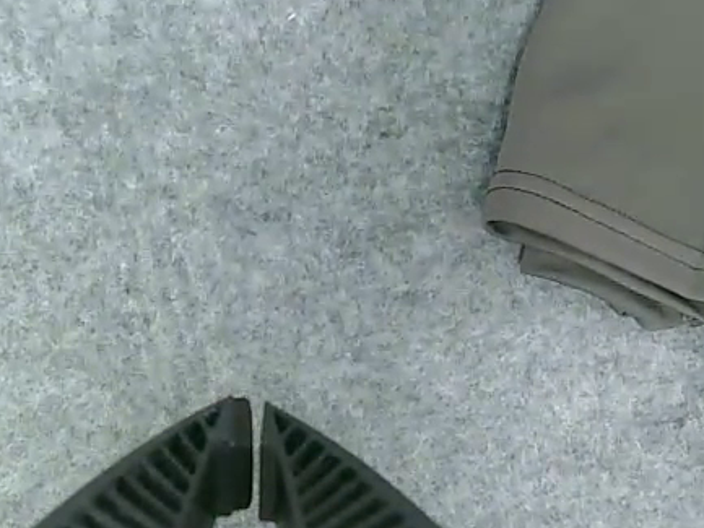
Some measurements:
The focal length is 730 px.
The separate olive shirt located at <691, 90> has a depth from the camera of 29 centimetres.
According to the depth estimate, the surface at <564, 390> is 29 centimetres from the camera.
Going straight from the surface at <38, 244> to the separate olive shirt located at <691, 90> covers 24 centimetres.
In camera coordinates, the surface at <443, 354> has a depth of 28 centimetres.
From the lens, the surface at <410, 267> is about 28 centimetres away.
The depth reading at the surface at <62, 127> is 25 centimetres.
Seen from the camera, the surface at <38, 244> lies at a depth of 25 centimetres.
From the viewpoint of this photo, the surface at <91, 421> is 25 centimetres away.
